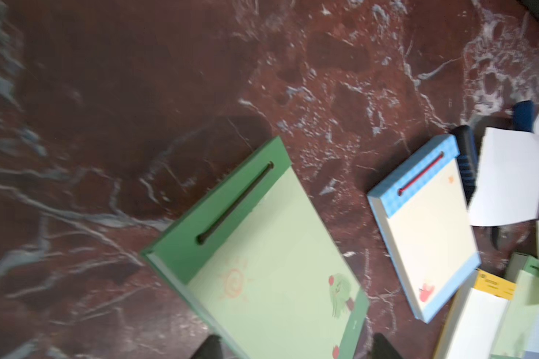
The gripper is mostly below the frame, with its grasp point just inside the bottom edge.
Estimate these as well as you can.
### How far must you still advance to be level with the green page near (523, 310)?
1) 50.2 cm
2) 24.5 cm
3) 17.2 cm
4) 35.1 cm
3

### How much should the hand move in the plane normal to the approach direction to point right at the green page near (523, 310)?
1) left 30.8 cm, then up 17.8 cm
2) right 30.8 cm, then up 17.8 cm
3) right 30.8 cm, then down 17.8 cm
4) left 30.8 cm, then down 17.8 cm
3

